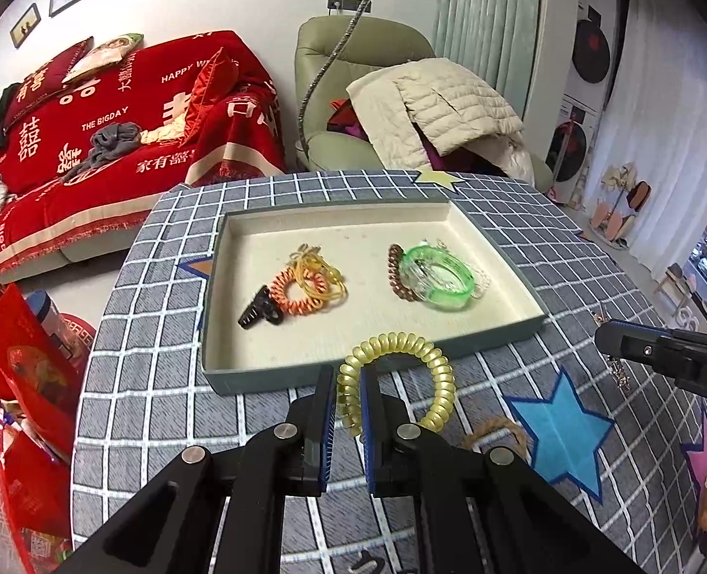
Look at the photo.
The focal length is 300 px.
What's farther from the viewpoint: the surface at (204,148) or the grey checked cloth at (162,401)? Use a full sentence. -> In terms of distance to the camera, between the surface at (204,148) and the grey checked cloth at (162,401) the larger belongs to the surface at (204,148).
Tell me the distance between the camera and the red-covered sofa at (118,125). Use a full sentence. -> The distance between the lens and the red-covered sofa at (118,125) is 88.8 cm.
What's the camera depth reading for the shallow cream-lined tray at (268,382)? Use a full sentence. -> Seen from the camera, the shallow cream-lined tray at (268,382) lies at a depth of 19.0 cm.
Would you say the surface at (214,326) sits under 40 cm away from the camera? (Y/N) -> Y
